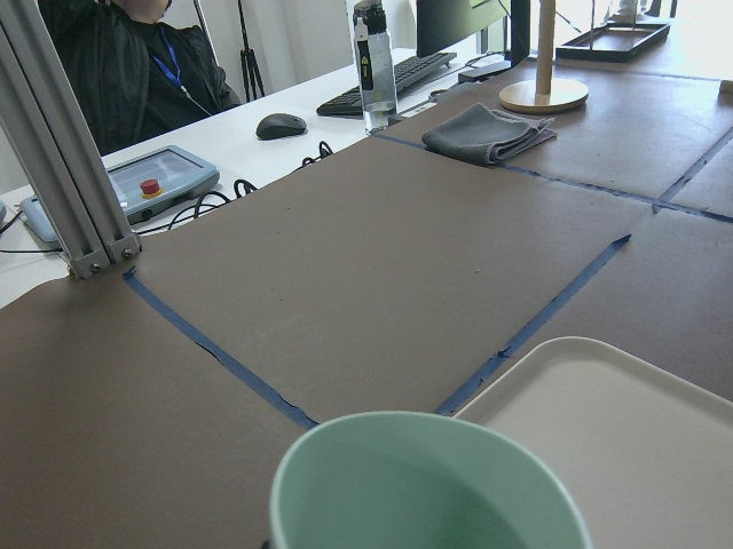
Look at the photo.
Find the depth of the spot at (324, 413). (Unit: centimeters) Approximately 34.8 centimeters.
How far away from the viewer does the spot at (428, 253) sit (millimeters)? Approximately 492 millimeters.
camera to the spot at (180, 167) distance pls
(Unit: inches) Approximately 37.2 inches.
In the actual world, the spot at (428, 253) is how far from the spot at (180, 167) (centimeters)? Approximately 62.2 centimeters.
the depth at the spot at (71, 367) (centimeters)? Approximately 42.2 centimeters.
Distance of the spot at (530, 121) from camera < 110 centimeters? Yes.
